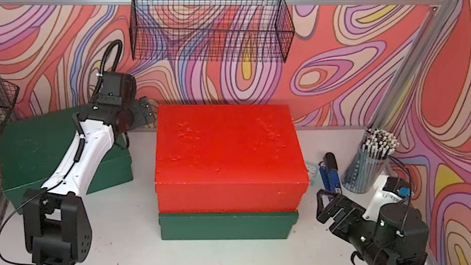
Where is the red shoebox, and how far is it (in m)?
(206, 161), 0.830 m
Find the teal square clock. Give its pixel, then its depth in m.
(314, 175), 1.079 m
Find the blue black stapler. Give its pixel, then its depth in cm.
(328, 170), 107.6 cm
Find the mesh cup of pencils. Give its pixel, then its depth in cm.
(365, 170), 100.4 cm
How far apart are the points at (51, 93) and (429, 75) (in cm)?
108.7
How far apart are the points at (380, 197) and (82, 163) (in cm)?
52.9
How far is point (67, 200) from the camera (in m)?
0.576
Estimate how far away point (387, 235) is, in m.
0.568
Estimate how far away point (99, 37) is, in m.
1.016
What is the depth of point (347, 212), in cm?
66.5
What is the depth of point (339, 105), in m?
1.208
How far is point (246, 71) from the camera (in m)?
1.110
